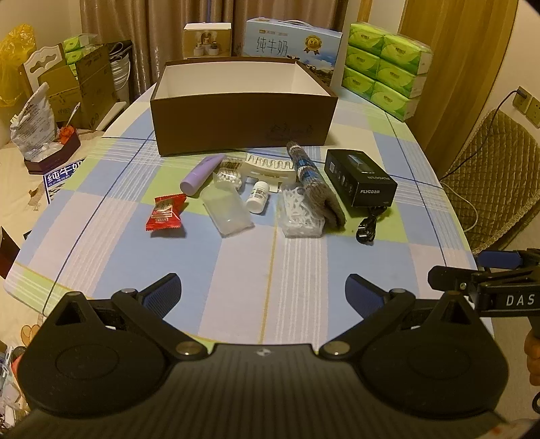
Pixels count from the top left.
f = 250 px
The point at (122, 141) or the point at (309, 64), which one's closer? Going with the point at (122, 141).
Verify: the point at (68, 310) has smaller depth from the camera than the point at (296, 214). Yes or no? Yes
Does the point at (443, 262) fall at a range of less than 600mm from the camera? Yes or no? Yes
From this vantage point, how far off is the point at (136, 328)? Roughly 67mm.
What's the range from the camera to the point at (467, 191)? The camera is 752mm from the point at (467, 191).
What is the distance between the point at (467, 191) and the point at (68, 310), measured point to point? Somewhere around 1122mm.
